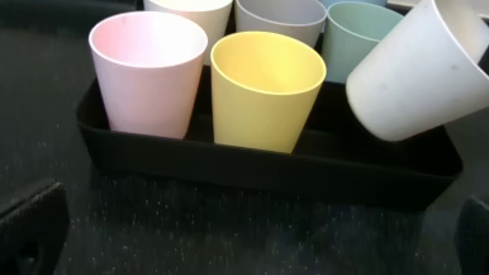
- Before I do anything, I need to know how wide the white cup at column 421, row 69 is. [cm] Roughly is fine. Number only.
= 7
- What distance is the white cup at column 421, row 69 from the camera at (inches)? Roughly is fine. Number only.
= 10
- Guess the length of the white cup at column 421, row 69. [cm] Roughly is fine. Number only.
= 10
